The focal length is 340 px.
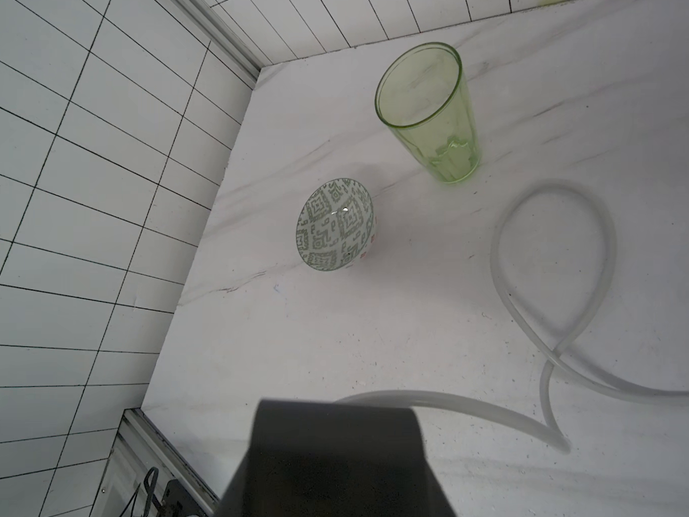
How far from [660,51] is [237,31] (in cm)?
65.1

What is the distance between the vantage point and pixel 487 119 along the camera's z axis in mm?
418

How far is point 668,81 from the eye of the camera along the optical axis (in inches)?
13.04

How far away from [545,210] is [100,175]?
654 millimetres

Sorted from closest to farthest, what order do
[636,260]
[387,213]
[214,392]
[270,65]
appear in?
[636,260] → [387,213] → [214,392] → [270,65]

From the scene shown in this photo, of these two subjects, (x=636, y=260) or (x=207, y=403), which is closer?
(x=636, y=260)

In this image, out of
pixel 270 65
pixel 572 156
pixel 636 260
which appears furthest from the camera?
pixel 270 65

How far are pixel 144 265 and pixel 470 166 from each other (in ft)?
1.933

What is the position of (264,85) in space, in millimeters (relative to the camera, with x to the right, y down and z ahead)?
(-170, -340, 702)

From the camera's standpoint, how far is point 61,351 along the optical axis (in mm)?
552

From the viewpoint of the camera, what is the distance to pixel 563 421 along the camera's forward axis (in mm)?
305

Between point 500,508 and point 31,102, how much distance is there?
2.434ft

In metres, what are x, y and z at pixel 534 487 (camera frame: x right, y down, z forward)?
(0.165, 0.186, 0.303)

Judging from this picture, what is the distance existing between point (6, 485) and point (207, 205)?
0.542 meters

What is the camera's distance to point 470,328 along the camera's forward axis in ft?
1.197

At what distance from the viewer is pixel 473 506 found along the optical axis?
322mm

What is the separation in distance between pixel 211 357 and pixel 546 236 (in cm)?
51.5

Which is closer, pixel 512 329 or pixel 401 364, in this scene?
pixel 512 329

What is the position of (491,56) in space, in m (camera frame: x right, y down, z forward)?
(0.189, -0.244, 0.438)

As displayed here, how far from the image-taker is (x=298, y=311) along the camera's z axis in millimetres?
493

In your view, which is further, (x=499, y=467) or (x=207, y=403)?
(x=207, y=403)

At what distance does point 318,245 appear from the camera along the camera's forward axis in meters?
0.467

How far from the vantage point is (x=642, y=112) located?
33.5 centimetres
